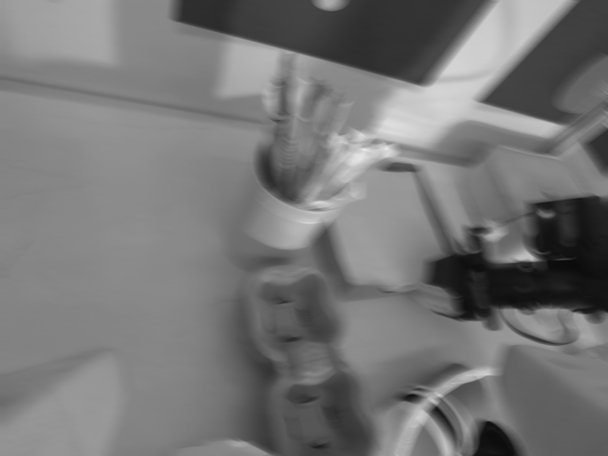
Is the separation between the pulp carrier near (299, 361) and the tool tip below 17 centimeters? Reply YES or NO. NO.
